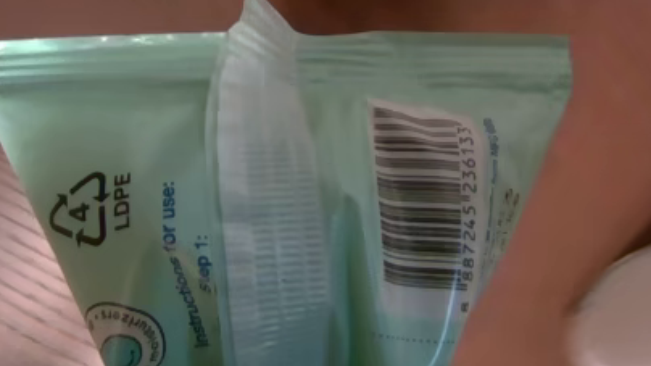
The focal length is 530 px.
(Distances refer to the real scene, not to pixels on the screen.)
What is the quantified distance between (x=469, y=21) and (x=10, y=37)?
7.04 inches

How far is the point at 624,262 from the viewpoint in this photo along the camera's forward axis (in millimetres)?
257

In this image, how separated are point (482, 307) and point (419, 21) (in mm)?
136

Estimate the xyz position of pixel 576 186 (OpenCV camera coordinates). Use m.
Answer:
(0.115, 0.002, 0.247)

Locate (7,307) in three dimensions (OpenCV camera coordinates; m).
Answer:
(-0.135, 0.052, 0.211)

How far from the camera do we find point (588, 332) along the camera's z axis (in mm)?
248

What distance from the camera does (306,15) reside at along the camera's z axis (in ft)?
0.677

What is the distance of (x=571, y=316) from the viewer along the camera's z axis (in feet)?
0.870

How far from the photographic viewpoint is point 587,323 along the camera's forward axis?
25.3 cm

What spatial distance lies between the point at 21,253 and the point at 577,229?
248 mm

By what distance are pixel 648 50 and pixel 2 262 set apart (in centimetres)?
29.0

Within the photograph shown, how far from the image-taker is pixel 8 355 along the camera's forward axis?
21.6cm

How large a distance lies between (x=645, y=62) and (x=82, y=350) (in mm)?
278

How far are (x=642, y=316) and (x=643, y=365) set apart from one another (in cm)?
2.2

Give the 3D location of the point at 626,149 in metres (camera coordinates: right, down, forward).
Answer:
(0.137, -0.015, 0.247)

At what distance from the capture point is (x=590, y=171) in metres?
0.247

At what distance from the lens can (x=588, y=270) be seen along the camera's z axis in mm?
260

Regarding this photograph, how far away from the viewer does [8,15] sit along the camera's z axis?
186 millimetres
